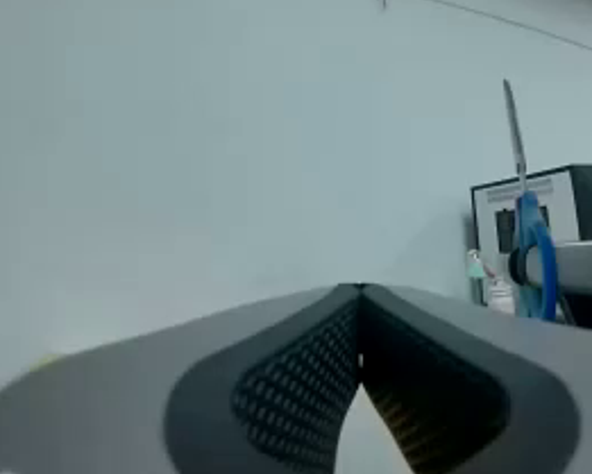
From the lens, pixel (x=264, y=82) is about 106 centimeters away.
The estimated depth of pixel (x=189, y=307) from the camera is 103 centimeters.
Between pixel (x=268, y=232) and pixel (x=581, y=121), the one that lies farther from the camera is pixel (x=581, y=121).
